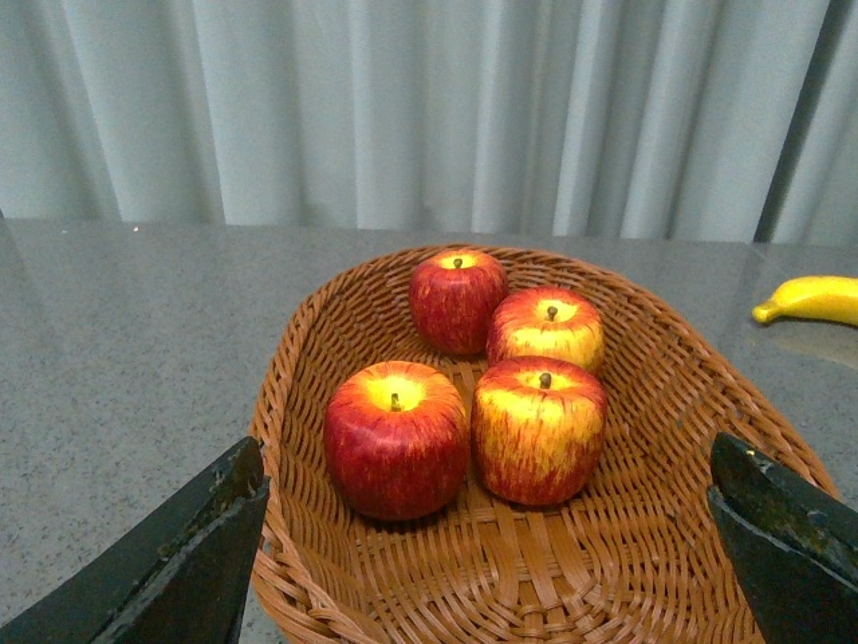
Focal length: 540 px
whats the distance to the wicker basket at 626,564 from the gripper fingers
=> 17.8cm
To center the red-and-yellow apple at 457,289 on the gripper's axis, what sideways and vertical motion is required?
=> 1.0cm right, 7.9cm down
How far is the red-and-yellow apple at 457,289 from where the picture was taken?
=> 34.3cm
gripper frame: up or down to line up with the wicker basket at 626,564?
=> down
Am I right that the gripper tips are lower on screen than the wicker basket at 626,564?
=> no
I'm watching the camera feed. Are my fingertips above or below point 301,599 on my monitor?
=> above
